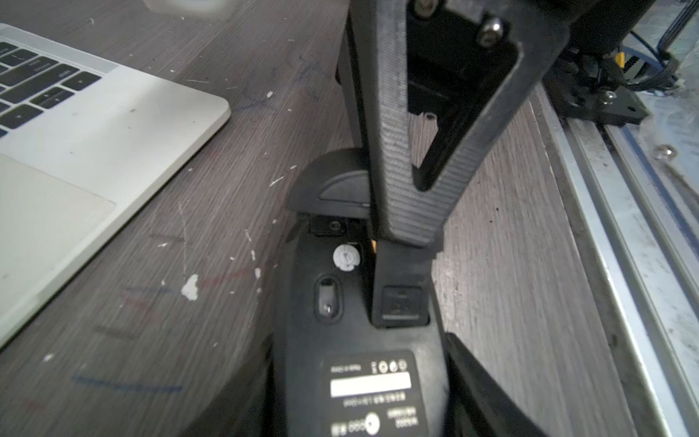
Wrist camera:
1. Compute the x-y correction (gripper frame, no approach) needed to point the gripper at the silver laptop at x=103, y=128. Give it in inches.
5.8 in to the left and 2.5 in up
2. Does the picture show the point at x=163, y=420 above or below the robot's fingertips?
below
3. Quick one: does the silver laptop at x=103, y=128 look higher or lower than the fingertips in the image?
higher
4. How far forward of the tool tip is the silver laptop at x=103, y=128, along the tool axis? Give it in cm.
8.5 cm
